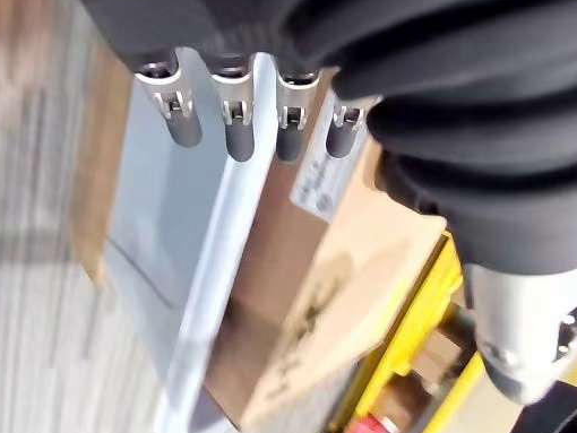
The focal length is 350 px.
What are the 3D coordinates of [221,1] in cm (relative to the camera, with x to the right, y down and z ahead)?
(-1.3, -4.3, 7.2)

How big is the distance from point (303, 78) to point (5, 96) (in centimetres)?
61.1

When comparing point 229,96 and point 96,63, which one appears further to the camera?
point 96,63

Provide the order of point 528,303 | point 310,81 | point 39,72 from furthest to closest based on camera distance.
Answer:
point 39,72 → point 310,81 → point 528,303

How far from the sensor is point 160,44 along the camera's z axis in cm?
8.6

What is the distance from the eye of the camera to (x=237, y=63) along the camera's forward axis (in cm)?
11.5

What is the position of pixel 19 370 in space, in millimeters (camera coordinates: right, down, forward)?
(-592, 339, 769)

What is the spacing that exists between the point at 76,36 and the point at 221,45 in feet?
2.02

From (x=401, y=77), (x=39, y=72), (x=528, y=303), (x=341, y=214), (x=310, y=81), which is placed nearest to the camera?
(x=401, y=77)

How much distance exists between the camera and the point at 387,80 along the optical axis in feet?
0.21

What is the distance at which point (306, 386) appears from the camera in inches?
14.73

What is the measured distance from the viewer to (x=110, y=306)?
845 mm

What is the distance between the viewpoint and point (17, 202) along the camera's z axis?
618mm

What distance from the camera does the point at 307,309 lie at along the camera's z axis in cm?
29.8

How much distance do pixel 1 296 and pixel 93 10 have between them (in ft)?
2.65

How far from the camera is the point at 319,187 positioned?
259 millimetres

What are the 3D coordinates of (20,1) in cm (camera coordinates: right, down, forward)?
(-37.2, -29.9, 49.7)

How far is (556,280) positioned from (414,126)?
4.6 centimetres

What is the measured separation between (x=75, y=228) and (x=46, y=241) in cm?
5.3

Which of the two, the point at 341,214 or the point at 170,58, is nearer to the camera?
the point at 170,58

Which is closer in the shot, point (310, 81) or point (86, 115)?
point (310, 81)

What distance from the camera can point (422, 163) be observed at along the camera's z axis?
0.08 meters

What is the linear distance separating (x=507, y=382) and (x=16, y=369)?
3.173 feet
